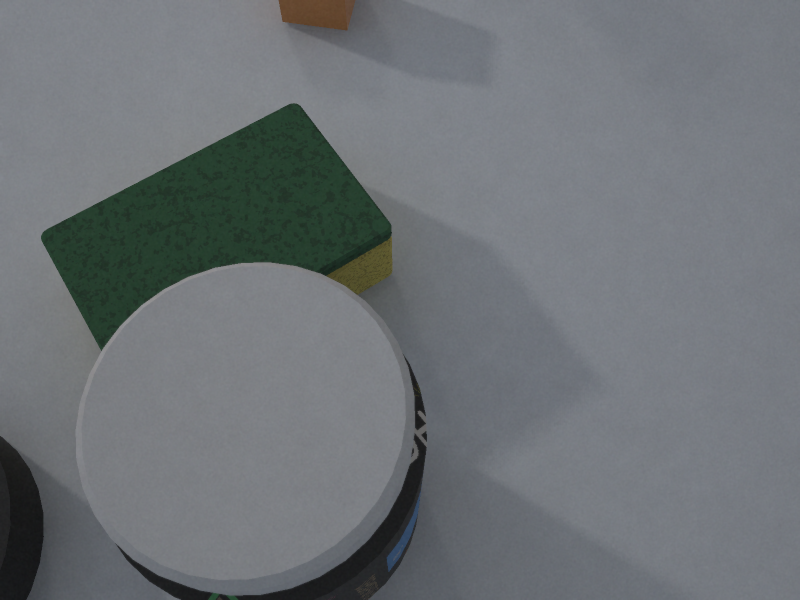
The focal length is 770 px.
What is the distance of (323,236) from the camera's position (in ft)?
0.85

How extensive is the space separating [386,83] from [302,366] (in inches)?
7.77

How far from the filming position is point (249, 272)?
0.583 ft

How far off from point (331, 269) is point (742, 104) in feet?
0.65

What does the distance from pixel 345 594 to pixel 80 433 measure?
75 mm

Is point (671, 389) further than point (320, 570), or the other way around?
point (671, 389)

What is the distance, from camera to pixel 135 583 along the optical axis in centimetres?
24.8

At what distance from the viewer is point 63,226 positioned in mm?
262

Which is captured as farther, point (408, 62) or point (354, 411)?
point (408, 62)

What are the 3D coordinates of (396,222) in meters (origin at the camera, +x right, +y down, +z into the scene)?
(-0.001, -0.031, 0.304)

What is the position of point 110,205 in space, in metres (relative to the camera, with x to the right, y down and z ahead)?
(-0.100, -0.033, 0.266)

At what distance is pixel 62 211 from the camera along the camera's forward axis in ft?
1.00

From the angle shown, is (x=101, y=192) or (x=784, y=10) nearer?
(x=101, y=192)

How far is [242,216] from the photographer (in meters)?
0.26

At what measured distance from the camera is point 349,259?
0.854 feet

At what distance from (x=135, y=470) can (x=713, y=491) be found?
0.19m

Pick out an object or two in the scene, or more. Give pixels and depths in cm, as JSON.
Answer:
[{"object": "jar", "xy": [255, 439], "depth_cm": 16.1}]

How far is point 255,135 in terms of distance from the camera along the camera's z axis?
0.28 m
